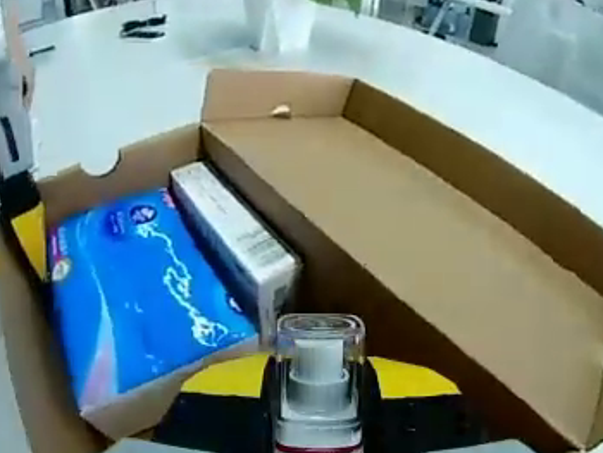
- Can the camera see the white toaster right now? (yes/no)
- No
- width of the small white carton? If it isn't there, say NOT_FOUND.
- Around 3.5 centimetres
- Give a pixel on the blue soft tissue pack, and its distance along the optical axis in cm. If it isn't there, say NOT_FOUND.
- (136, 290), 17.3 centimetres
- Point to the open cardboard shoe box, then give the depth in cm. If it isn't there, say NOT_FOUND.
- (469, 235), 21.1 centimetres
